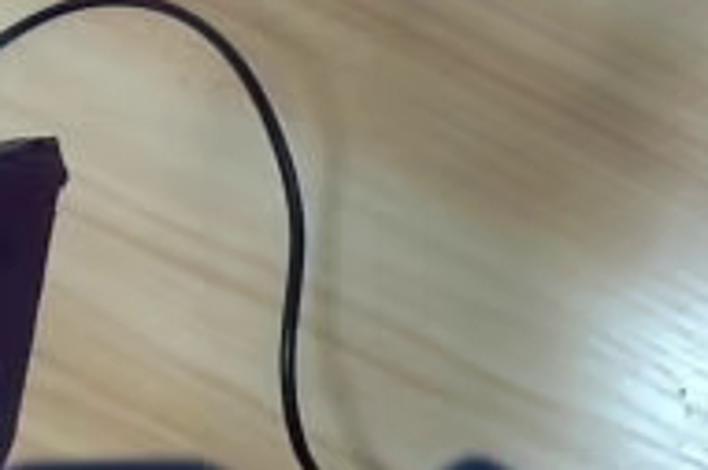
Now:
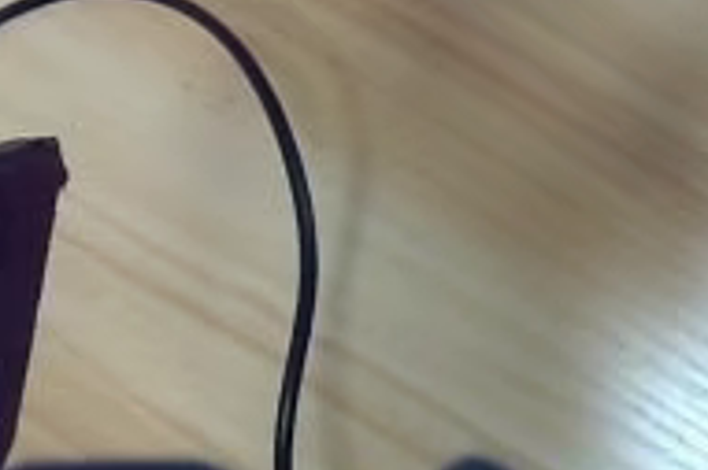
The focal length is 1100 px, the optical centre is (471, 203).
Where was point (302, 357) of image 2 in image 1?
[296, 309]
